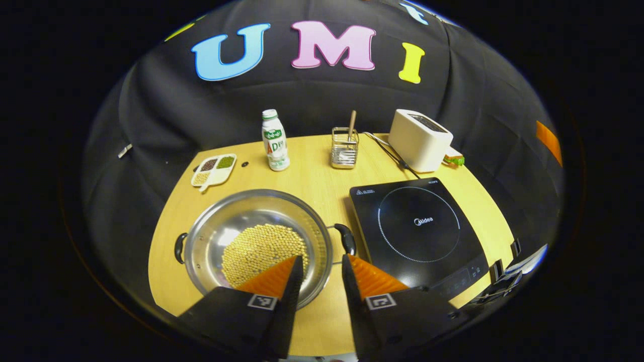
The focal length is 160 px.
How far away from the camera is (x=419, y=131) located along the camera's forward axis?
37.2 cm

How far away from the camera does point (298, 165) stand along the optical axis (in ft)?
1.649

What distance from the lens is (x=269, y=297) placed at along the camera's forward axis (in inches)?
2.59

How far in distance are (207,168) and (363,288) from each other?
59.7 cm

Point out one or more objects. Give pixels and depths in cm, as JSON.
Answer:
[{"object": "wooden table", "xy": [312, 191], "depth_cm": 41.6}, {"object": "steel pot", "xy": [226, 221], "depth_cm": 30.2}, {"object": "stick", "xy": [352, 120], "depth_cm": 45.4}, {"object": "white toaster", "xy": [420, 141], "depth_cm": 38.0}, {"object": "milk bottle", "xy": [275, 141], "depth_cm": 40.2}, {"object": "black induction cooktop", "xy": [417, 226], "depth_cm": 25.3}]

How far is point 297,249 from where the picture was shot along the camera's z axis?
0.956ft

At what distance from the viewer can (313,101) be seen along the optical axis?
598 mm

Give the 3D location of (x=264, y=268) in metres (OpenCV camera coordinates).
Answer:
(-0.110, 0.185, 0.256)

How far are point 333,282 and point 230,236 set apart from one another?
0.242 meters

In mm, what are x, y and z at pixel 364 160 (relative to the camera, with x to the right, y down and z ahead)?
(140, -90, 513)

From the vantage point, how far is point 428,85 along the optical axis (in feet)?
1.822

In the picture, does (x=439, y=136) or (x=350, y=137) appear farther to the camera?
(x=350, y=137)

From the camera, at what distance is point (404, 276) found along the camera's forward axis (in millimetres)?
189

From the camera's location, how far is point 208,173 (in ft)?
1.478

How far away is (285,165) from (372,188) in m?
0.272

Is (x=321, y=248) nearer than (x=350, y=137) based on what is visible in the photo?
Yes

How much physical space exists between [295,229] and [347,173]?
244 mm

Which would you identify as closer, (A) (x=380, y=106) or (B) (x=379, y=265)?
(B) (x=379, y=265)
